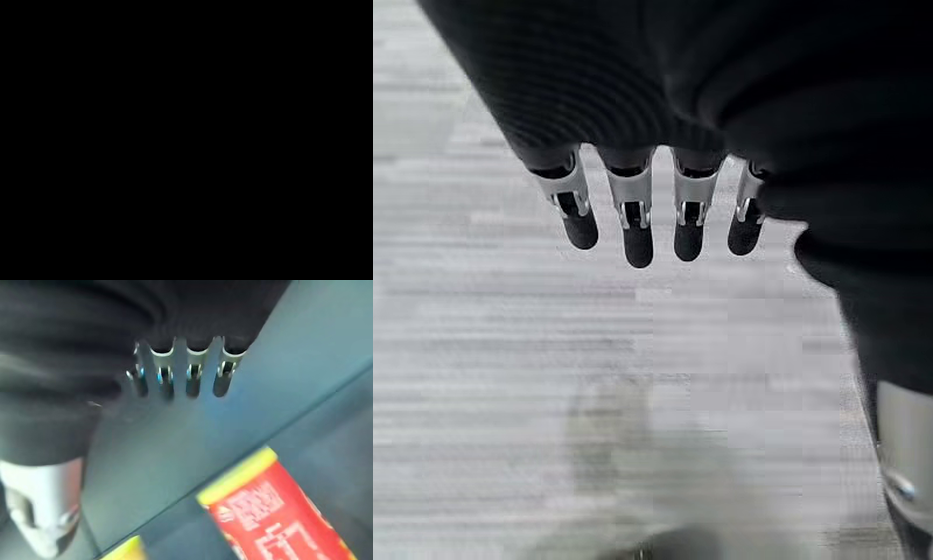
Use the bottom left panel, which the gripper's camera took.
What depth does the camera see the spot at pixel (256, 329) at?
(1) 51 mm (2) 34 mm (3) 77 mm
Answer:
(3) 77 mm
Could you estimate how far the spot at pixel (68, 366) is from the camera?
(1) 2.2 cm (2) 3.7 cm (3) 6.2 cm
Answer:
(3) 6.2 cm
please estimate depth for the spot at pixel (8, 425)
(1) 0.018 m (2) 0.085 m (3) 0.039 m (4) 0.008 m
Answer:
(2) 0.085 m
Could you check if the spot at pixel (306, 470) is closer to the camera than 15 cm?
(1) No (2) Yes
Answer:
(1) No
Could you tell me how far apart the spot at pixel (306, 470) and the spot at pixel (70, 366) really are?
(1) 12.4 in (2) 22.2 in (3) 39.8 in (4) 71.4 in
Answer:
(1) 12.4 in
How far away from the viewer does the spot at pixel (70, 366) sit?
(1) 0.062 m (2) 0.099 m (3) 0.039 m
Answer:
(1) 0.062 m
